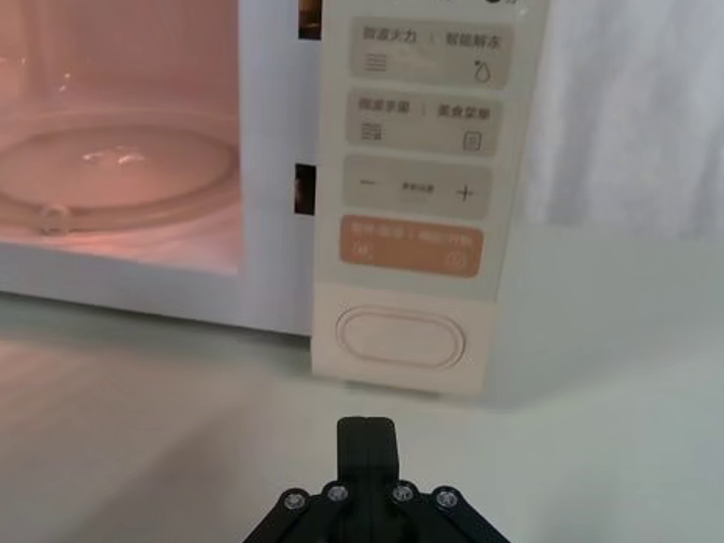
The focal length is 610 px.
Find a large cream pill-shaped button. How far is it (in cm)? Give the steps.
Location: (401, 339)
Opposite edges: (335, 329), (465, 345)
Apparent size = √((465 − 335)² + (345 − 329)²) = 131 px
Physical size ≈ 5.8 cm
Depth = focal length × physical size ÷ apparent size = 610 × 5.8 ÷ 131 = 27.0 cm
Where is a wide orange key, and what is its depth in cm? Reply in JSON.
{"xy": [412, 249], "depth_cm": 25.6}
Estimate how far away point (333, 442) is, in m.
0.272
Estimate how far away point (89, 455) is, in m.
0.259
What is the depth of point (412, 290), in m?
0.264
